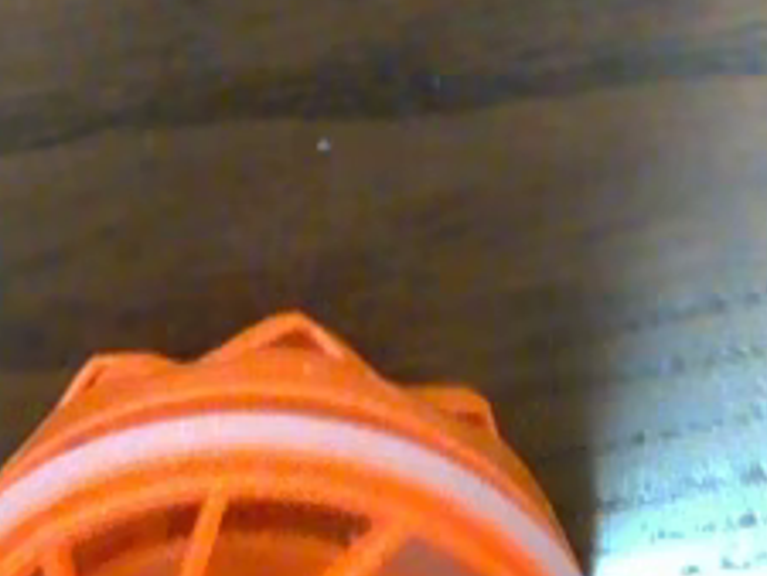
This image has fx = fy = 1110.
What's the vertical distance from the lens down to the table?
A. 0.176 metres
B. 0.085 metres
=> B
